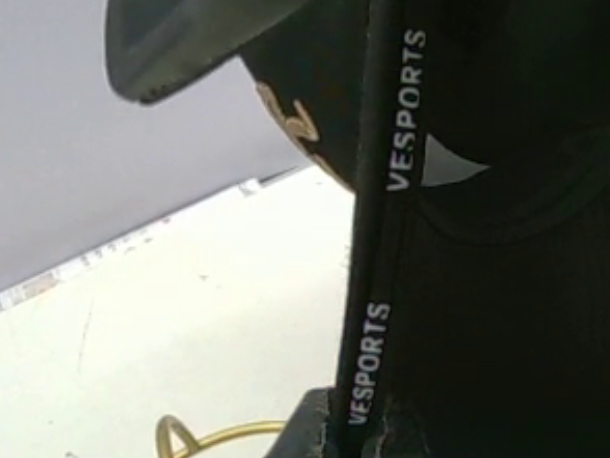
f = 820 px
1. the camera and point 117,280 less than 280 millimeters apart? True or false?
false
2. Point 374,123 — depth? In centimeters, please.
10.5 centimeters
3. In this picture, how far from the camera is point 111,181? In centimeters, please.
71.2 centimeters
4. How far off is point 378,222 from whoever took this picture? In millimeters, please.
105 millimeters
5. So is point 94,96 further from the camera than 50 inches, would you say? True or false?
false
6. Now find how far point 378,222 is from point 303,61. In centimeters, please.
5.9 centimeters
